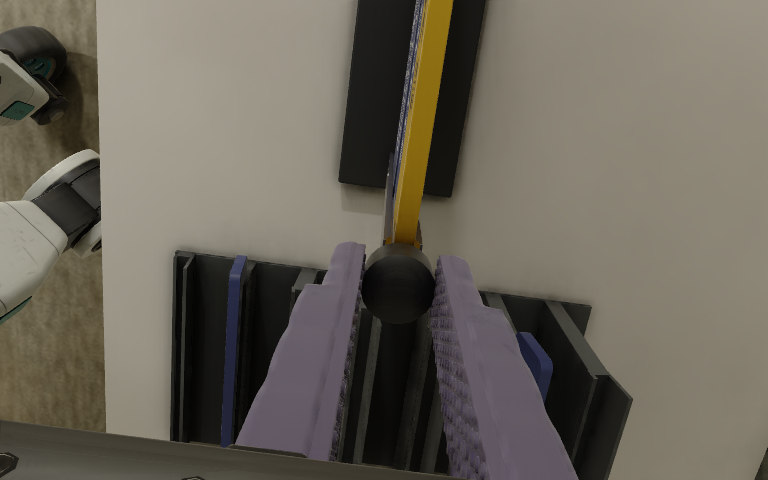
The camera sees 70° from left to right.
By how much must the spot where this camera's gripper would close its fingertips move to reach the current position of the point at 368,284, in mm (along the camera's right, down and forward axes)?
(-11, 1, -12)

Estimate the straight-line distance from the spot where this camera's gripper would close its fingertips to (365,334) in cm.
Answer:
21.2

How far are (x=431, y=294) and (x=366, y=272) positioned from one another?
0.97 inches

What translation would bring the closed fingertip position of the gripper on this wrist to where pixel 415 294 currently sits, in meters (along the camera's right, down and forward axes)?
(0.006, 0.005, -0.013)

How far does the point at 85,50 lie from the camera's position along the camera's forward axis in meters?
1.135

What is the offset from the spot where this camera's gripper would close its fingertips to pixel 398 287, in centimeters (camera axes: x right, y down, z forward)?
(0.0, 0.2, -1.4)

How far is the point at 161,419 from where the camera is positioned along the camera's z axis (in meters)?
0.516

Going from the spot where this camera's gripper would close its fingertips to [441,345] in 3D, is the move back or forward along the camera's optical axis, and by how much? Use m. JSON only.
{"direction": "back", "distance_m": 0.043}

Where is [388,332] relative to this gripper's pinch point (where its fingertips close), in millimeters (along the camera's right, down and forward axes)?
(-1, 67, 271)

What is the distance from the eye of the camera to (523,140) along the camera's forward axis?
0.431 meters

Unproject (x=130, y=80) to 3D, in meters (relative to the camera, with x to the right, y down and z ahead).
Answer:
(-0.196, -0.124, 0.424)

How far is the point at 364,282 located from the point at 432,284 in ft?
0.080

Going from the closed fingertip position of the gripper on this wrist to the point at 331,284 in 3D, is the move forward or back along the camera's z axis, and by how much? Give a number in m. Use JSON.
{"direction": "back", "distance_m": 0.047}

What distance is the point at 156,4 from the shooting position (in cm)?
40.7

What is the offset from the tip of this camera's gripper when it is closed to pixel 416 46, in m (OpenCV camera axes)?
(0.009, -0.102, 0.039)

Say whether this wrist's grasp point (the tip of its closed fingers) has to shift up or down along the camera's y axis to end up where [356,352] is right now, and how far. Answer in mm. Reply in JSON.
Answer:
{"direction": "down", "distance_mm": 71}

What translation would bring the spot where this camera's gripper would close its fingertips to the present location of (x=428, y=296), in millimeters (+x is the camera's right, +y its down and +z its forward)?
(11, 6, -11)

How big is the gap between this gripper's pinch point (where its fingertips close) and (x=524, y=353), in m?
0.176

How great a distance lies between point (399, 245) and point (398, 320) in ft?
0.091

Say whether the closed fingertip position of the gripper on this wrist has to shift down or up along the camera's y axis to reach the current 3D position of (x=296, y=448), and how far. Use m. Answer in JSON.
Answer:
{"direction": "down", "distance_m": 0.020}
